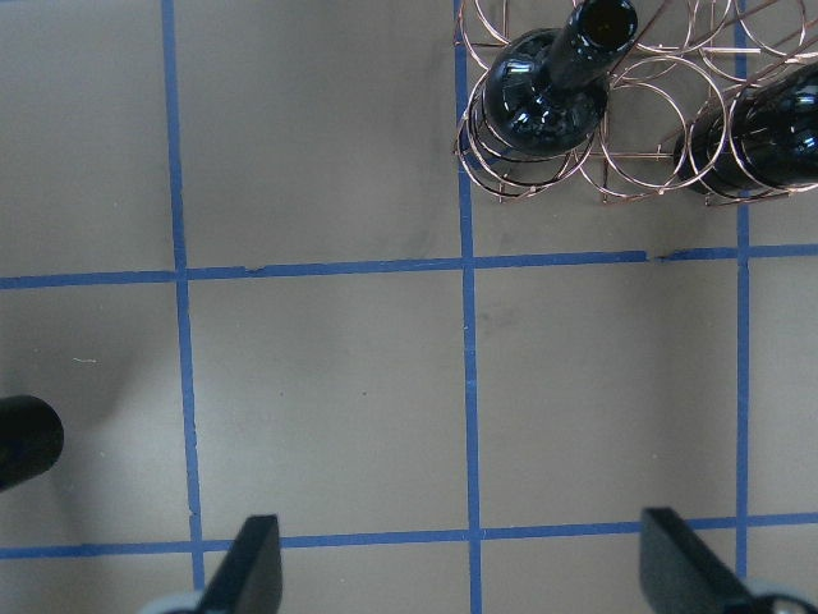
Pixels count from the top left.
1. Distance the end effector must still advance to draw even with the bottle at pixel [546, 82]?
16.4 centimeters
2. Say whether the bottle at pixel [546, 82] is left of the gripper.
nope
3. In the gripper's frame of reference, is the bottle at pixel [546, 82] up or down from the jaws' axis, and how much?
16.2 centimeters up
